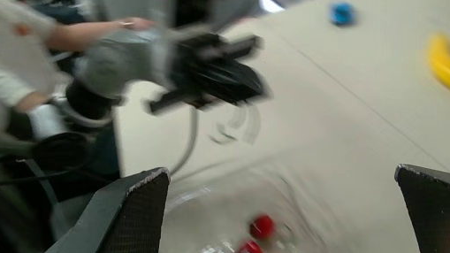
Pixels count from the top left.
Give your best guess for how wide the red cherry located at (262, 228) is. (Unit: centimeters)
2.8 centimeters.
The red cherry located at (262, 228) — depth?
[a] 38.5 centimeters [b] 123.2 centimeters [c] 68.9 centimeters
a
